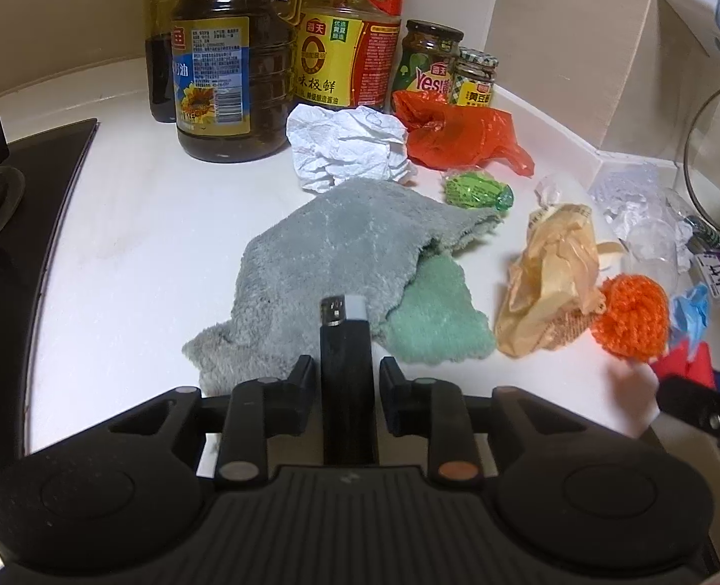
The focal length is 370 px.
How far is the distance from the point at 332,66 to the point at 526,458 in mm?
372

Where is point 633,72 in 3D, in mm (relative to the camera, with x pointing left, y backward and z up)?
(-282, -254, 217)

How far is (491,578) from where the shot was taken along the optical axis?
37mm

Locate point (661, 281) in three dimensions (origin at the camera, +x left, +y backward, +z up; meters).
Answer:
(-0.294, -0.278, 0.005)

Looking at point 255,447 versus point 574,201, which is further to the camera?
point 574,201

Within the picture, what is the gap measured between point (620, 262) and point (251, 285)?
313 mm

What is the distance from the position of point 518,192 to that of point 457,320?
20.7 cm

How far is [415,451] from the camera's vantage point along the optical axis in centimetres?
15.3

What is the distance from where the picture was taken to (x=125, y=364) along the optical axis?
0.158 metres

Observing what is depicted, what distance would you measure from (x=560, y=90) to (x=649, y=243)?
202mm

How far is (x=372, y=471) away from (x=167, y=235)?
0.218 meters

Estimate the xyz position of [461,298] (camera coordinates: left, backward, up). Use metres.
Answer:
(-0.055, -0.200, -0.003)

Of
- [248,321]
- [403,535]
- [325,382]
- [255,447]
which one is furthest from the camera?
[248,321]

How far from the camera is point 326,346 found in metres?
0.153

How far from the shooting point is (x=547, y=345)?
0.198 m

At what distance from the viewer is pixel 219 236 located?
9.07 inches

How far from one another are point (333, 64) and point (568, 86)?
26.5 centimetres

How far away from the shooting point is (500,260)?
0.255 m

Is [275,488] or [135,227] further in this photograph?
[135,227]

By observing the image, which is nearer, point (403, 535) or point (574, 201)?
point (403, 535)

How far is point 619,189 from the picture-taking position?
286 mm

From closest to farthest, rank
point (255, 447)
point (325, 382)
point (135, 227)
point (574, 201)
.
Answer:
1. point (255, 447)
2. point (325, 382)
3. point (135, 227)
4. point (574, 201)

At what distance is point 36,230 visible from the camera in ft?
0.657
